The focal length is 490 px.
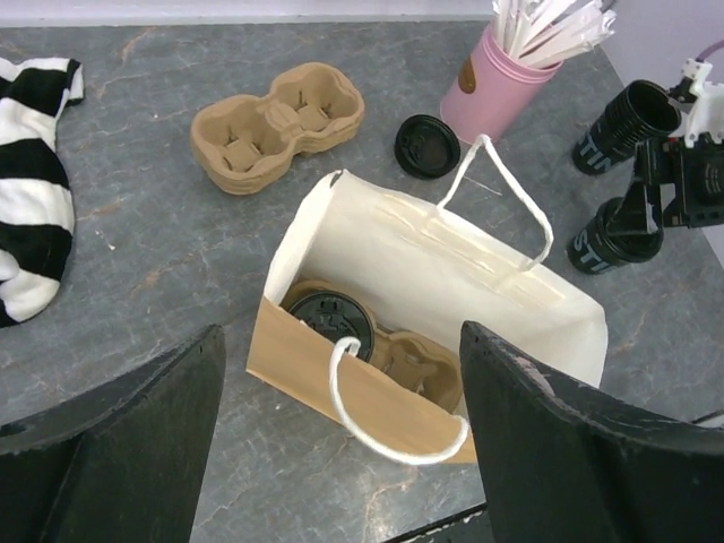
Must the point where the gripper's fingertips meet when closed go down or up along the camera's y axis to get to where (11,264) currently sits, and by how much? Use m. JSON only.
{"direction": "up", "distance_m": 0.026}

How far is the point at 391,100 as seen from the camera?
726 mm

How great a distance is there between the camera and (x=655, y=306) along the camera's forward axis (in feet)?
2.36

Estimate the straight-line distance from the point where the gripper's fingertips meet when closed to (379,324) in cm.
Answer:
38.4

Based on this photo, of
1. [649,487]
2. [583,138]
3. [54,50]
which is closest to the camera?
[649,487]

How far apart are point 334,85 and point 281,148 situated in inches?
4.65

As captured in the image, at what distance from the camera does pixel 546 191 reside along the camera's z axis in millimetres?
744

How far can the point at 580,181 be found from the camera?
2.527ft

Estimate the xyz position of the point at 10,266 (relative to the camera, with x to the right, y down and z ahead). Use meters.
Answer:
(-0.342, -0.005, 0.462)

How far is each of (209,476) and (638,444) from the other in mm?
495

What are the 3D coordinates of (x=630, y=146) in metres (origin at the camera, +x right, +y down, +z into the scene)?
(0.375, -0.175, 0.692)

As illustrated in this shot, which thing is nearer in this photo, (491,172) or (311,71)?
(311,71)

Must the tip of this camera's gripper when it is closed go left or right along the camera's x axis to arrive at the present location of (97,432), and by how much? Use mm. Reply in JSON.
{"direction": "left", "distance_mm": 34}

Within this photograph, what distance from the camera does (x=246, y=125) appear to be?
1.926 ft

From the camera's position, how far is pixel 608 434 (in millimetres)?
70

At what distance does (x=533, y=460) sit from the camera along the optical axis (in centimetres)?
9.2

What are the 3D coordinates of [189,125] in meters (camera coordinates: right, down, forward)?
(-0.221, -0.188, 0.619)

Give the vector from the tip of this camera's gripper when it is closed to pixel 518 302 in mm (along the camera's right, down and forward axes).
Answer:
(129, 5, 237)

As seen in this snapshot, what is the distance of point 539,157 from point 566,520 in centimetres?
75.7

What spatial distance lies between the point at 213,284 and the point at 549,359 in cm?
36.2

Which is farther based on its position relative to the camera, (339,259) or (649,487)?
(339,259)

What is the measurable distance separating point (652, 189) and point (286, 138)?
0.41 m

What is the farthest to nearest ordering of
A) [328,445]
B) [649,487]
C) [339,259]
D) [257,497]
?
[328,445] > [257,497] > [339,259] > [649,487]

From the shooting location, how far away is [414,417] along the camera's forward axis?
0.31 metres

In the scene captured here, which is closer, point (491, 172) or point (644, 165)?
point (644, 165)

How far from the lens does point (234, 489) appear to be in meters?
0.48

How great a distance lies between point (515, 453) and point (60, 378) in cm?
50.7
